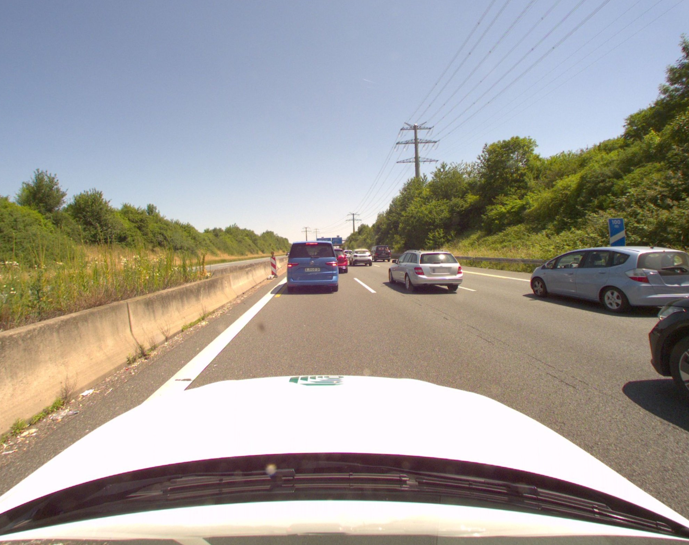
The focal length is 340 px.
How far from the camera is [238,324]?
6.95 meters

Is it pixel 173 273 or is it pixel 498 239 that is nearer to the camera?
pixel 173 273

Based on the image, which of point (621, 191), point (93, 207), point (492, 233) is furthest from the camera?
point (93, 207)

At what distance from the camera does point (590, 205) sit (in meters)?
24.2

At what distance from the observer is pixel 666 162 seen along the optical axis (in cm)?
2007

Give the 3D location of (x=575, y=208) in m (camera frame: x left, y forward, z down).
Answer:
(-16.68, 26.09, -4.71)

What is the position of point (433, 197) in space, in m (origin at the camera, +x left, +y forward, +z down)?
(-13.47, 53.21, -11.52)

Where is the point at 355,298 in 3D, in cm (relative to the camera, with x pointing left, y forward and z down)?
(-26, 1050, 78)

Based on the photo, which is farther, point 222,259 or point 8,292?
point 222,259

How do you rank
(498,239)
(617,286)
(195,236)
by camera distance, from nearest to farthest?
(617,286), (498,239), (195,236)

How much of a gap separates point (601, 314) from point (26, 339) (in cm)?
988

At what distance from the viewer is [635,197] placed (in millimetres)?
19683

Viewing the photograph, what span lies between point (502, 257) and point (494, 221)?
11.9 m

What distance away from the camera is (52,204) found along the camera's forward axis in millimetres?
32934

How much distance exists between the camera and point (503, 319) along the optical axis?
293 inches

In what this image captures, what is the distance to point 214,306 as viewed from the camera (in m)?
8.31

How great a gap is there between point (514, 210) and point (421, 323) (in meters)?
30.6

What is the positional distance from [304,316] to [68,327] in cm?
481

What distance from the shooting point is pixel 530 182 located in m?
36.1

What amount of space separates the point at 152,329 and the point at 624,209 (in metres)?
23.7

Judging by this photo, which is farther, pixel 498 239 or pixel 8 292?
pixel 498 239

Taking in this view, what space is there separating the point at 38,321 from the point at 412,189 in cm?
6880

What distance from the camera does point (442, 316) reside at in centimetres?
769
